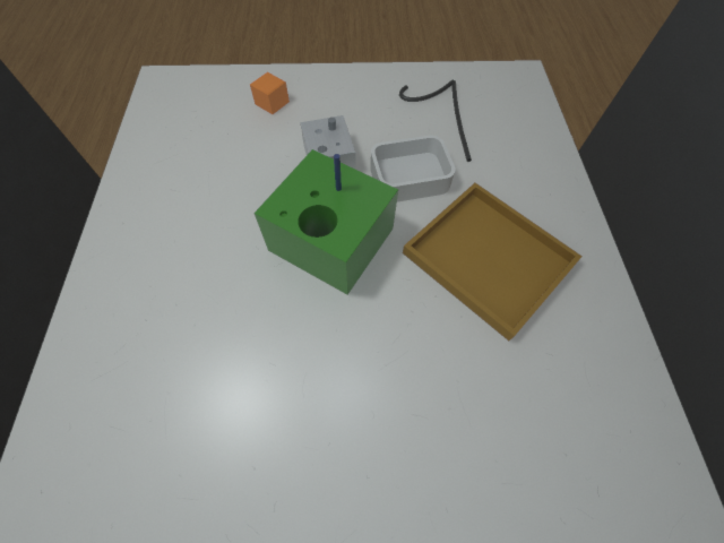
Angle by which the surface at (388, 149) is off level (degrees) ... 89
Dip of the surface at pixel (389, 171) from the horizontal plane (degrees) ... 0
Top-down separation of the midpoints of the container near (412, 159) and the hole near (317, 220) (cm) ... 16.3
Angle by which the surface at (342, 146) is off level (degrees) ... 2
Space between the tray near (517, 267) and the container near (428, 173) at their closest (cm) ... 2.1
